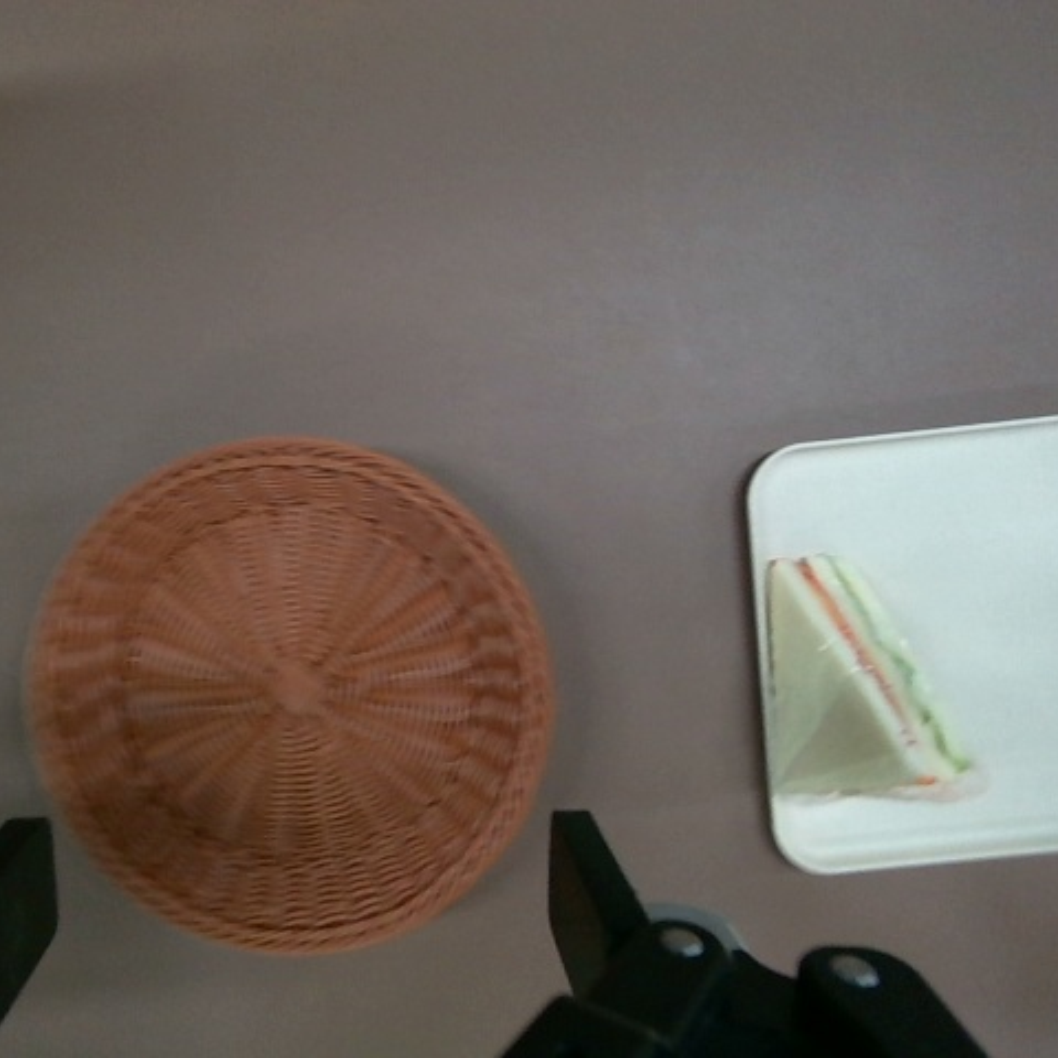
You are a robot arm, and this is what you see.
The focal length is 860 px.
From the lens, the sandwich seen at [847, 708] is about 48.3 cm away.
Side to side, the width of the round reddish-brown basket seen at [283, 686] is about 29.1 cm.
